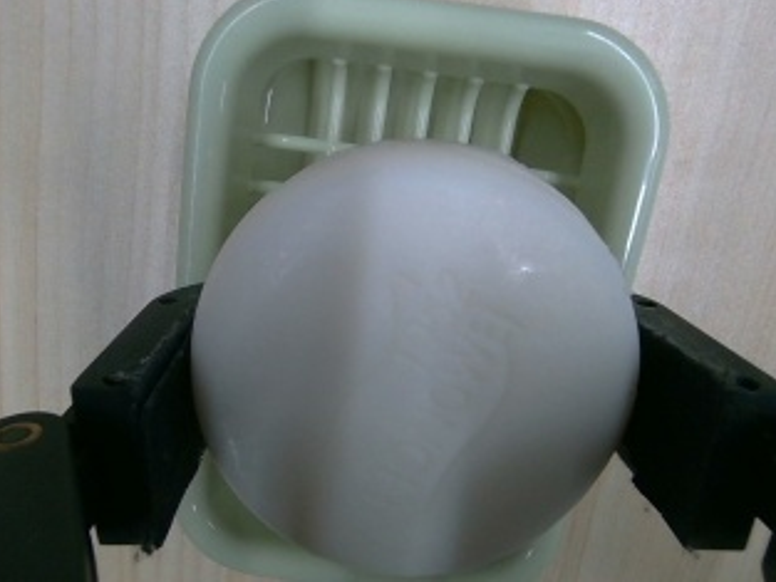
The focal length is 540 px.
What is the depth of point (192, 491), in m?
0.12
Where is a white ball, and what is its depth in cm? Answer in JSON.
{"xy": [415, 340], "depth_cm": 6.8}
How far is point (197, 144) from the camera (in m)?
0.10
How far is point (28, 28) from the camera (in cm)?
12.3
